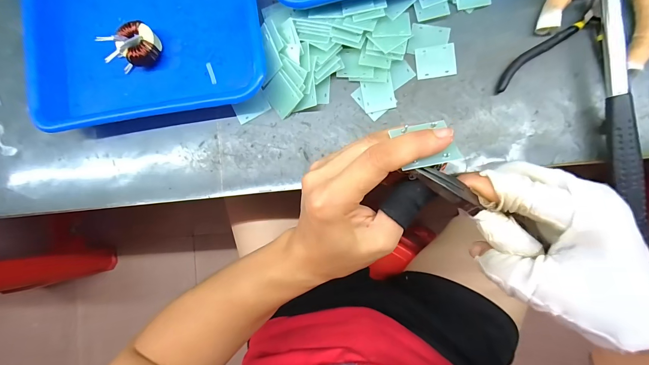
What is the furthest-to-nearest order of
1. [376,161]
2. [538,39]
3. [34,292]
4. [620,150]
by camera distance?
1. [34,292]
2. [538,39]
3. [620,150]
4. [376,161]

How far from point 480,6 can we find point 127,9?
1.181 ft

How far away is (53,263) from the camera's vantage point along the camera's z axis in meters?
0.969

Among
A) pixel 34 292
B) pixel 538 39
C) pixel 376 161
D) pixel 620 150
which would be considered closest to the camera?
pixel 376 161

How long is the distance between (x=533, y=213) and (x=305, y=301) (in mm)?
324

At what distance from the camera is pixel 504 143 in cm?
26.4

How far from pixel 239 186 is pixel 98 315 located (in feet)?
4.275

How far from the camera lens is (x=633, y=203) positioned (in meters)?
0.240

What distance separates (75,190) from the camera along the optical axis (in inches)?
12.42

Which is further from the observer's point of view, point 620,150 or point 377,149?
point 620,150

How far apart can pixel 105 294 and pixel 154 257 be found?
0.681ft

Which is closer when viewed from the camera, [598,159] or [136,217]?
[598,159]

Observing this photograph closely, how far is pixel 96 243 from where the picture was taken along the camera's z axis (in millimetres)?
1025

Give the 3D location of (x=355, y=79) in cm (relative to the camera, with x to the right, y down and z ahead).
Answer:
(2.9, -9.8, 28.0)

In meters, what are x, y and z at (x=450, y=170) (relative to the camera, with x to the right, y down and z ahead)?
(0.115, -0.011, 0.268)

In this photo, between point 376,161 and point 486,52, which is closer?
point 376,161

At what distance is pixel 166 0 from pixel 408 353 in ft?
1.496

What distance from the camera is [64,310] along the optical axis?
110.9 centimetres

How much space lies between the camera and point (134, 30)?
0.950 feet

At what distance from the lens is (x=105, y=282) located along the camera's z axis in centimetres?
112.7

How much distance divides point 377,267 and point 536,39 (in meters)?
0.398

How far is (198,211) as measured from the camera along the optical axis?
1056 mm

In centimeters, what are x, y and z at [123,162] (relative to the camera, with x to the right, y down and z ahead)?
(-21.2, -2.1, 31.0)
